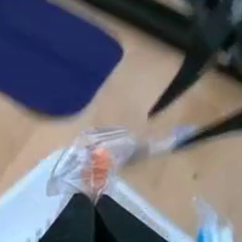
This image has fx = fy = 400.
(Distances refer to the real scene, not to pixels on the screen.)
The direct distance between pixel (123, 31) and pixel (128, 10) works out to 3.1 centimeters.
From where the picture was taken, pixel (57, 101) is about 43.6 centimeters away.
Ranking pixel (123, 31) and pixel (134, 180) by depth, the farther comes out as pixel (123, 31).
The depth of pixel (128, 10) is 56.4 centimeters.
